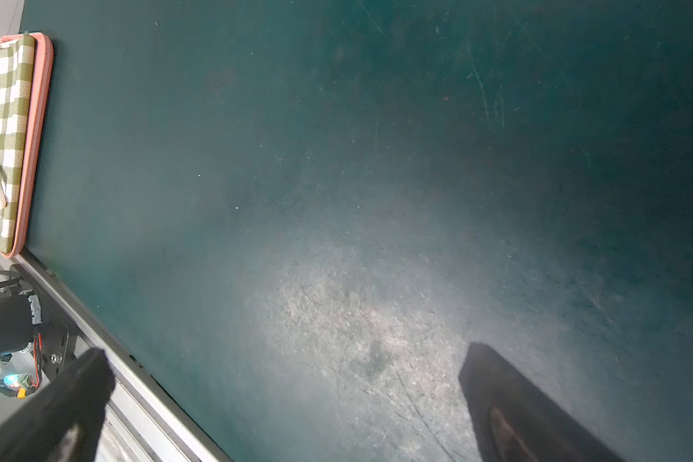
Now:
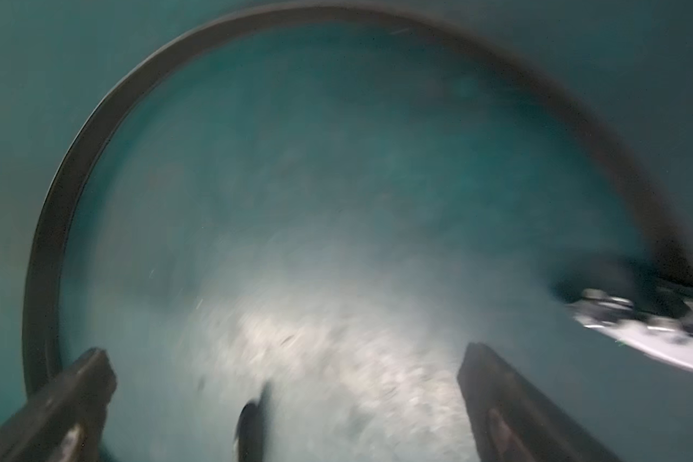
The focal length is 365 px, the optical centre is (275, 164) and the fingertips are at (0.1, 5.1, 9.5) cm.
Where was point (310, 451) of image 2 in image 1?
[323, 379]
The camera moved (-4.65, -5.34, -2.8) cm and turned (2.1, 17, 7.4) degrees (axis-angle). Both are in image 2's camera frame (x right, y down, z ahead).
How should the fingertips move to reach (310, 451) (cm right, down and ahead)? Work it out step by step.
Same point in image 1: (323, 379)
Lens distortion: small
Corrected for the turn = (323, 379) rotated by (-2.1, -17, -7.4) degrees = (243, 395)
Shift in x = 243 − 310 = -67 px
Pixels from centre = 243 − 275 = -32 px
Depth = (focal length × move right − pixels from centre × move ahead) / shift = (365 × (-4.65) − (-32) × (-2.8)) / (-67) = (-1697.25 − 89.6) / (-67) = -1786.85 / (-67) = 26.7 cm
Right of the camera ≈ 2.5 cm
Down from the camera ≈ 19.7 cm
From the fingertips = (right, down, depth) − fingertips = (2.5, 19.7, 26.7) − (0.1, 5.1, 9.5) = (2.4, 14.6, 17.2) cm
Between the fingers? no
